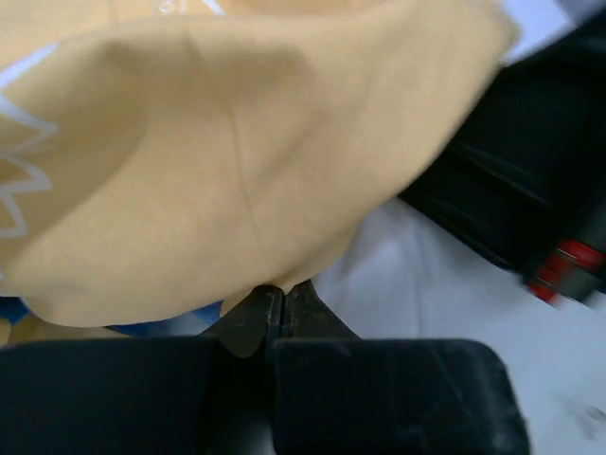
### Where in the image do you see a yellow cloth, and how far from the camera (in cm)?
[237, 152], 11.3 centimeters

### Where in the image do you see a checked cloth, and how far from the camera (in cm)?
Not in the image.

